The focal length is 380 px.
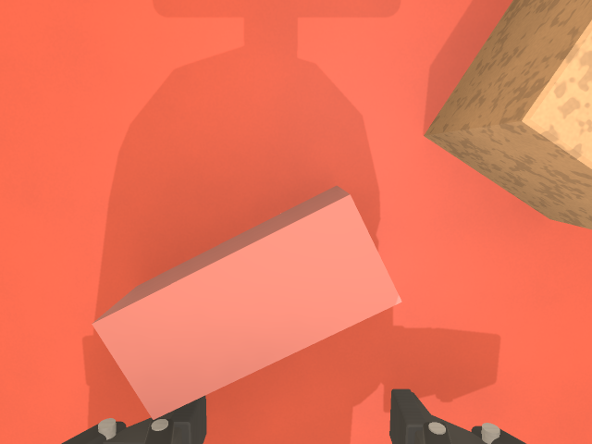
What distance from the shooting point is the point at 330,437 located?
0.143 meters

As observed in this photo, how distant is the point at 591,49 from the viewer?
68mm

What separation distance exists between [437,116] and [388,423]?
0.363 ft

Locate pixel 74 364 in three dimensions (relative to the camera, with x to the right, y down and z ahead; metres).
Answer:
(-0.079, 0.051, 0.137)

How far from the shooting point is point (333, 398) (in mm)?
140

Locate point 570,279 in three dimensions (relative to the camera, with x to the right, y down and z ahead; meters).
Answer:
(0.095, 0.020, 0.133)

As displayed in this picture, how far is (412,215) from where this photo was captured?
129 millimetres

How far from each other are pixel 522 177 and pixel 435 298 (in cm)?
5.1

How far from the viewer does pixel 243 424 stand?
14.2cm

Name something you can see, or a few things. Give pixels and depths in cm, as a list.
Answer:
- block (248, 302): 10.2 cm

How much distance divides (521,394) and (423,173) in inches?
3.55

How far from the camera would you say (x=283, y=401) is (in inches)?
5.53

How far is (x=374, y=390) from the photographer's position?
0.140 meters

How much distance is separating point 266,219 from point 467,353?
0.284 ft

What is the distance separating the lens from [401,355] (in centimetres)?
13.8
